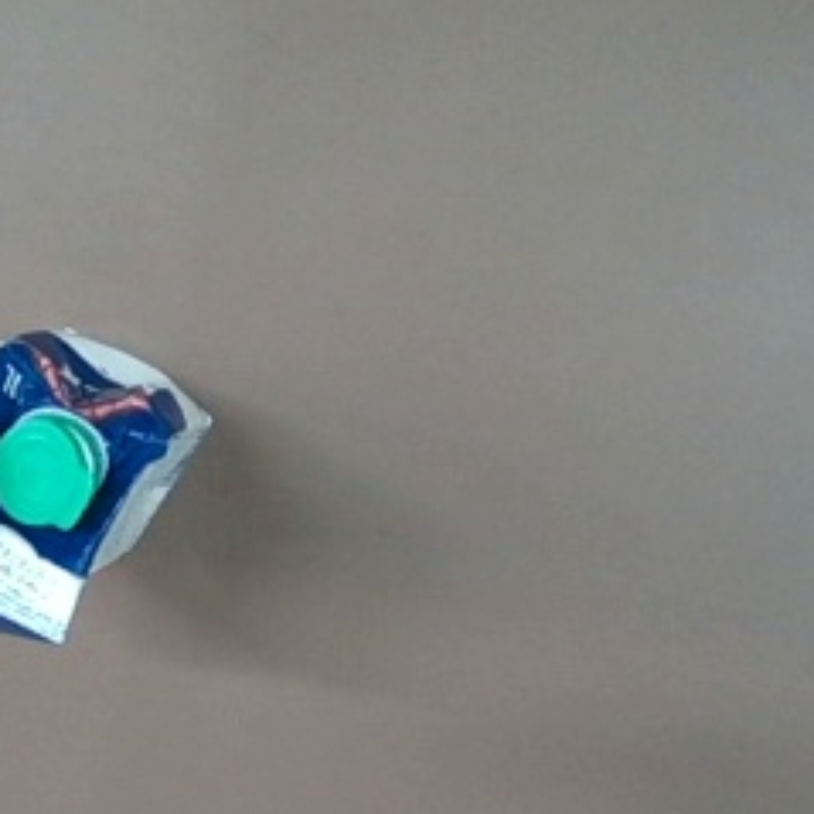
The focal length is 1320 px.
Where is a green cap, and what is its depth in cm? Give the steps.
Location: (45, 461)
Edges: (21, 518), (74, 412)
Span in pixels = sqrt((74 - 21)^2 + (518 - 412)^2) = 119 px
Real span: about 3.6 cm
Distance = focal length * real span / span in pixels = 1320 * 3.6 / 119 = 39.9 cm
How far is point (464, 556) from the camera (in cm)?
58.3
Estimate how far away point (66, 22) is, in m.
0.544
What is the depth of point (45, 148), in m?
0.554
